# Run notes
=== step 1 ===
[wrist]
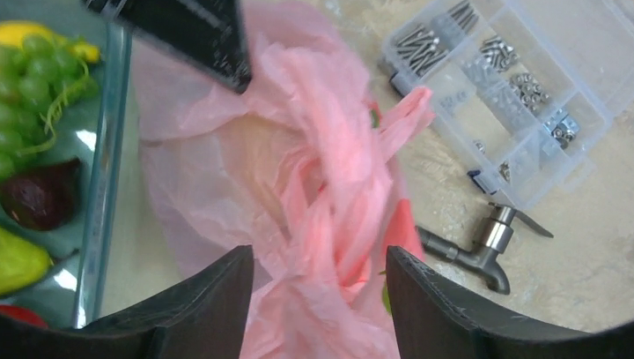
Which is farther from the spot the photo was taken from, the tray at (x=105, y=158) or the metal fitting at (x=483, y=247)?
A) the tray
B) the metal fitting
B) the metal fitting

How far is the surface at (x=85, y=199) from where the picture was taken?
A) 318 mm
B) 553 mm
A) 318 mm

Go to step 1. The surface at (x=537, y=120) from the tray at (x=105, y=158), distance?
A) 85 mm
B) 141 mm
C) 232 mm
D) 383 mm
D) 383 mm

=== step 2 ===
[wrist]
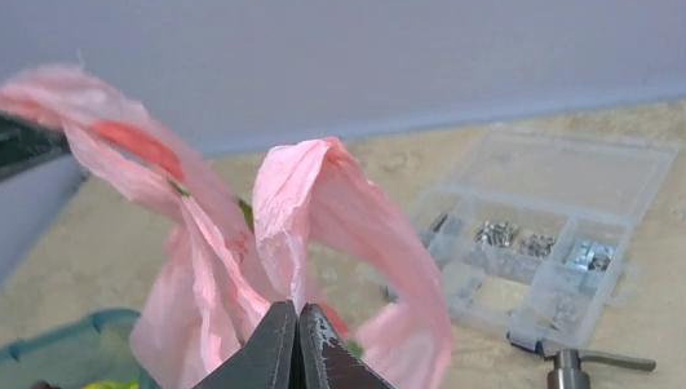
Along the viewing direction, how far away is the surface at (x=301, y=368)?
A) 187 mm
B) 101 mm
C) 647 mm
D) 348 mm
B) 101 mm

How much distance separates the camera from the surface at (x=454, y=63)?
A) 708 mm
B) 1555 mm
A) 708 mm

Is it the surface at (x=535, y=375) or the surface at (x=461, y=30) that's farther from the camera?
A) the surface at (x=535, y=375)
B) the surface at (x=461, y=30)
B) the surface at (x=461, y=30)

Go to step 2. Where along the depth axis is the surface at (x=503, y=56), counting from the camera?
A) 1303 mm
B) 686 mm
B) 686 mm

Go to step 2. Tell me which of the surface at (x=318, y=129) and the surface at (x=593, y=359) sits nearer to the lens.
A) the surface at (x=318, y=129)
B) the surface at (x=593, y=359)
B) the surface at (x=593, y=359)

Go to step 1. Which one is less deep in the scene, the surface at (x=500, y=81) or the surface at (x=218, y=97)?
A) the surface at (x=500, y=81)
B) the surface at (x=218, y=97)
B) the surface at (x=218, y=97)

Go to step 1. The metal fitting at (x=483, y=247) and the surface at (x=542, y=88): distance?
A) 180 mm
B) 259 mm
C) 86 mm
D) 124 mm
A) 180 mm

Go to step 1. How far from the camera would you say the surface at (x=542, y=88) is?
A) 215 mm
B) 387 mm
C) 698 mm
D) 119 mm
B) 387 mm

